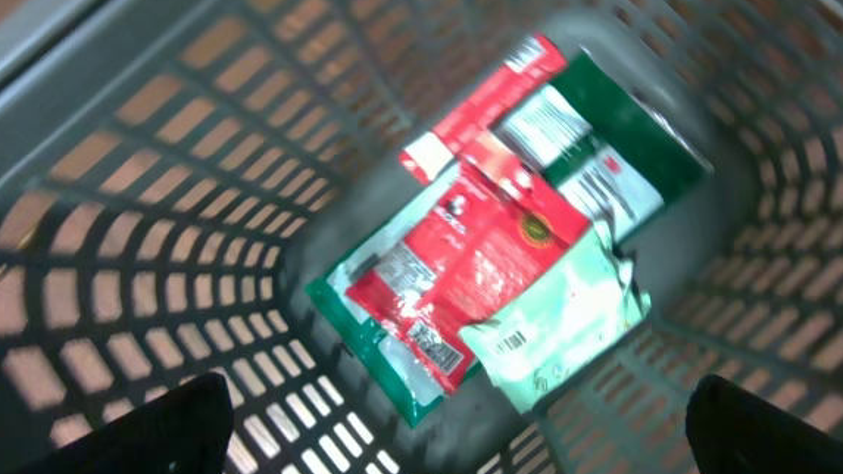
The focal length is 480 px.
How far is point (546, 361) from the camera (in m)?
0.345
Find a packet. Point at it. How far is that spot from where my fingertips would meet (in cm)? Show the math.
Where the fingertips would meet: pixel (450, 400), depth ≈ 9.5 cm
Packet: pixel (580, 306), depth ≈ 34.1 cm
Forward = object depth - fingertip depth = 34.1 - 9.5 = 24.6 cm
Right of the fingertips ≈ 9.0 cm
Down from the fingertips ≈ 2.0 cm
Straight-line distance = sqrt(forward^2 + right^2 + down^2) = sqrt(24.6^2 + 9.0^2 + 2.0^2) = 26.3 cm
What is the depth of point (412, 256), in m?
0.351
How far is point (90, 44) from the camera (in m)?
0.169
